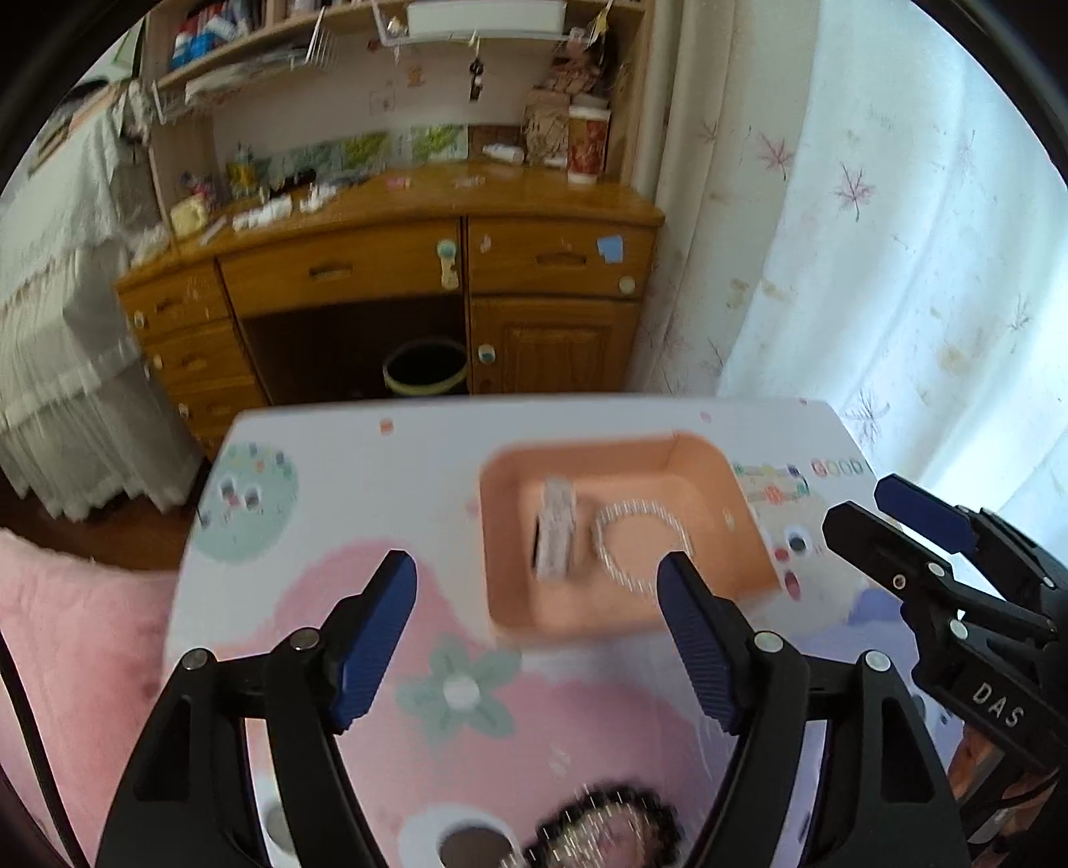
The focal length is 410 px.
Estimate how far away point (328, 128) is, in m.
0.767
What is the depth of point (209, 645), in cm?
20.0
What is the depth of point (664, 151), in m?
0.578
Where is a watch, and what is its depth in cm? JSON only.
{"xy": [557, 531], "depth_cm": 23.4}
